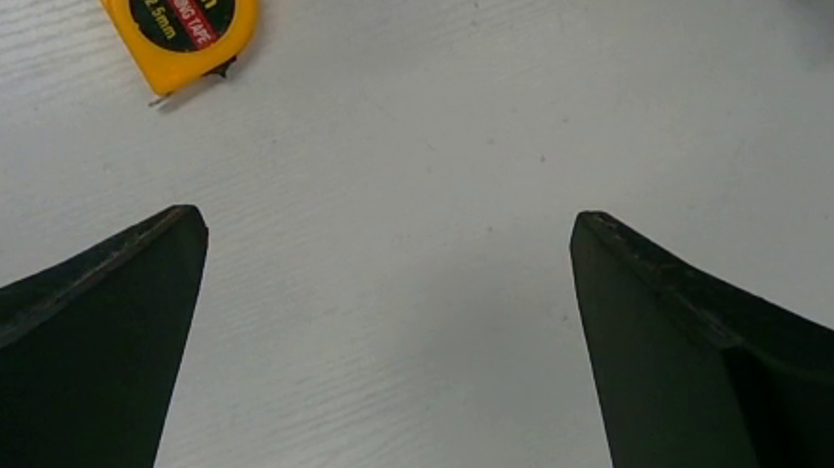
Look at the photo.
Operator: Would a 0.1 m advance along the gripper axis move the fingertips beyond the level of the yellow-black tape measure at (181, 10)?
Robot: no
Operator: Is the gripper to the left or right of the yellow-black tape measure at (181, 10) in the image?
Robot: right
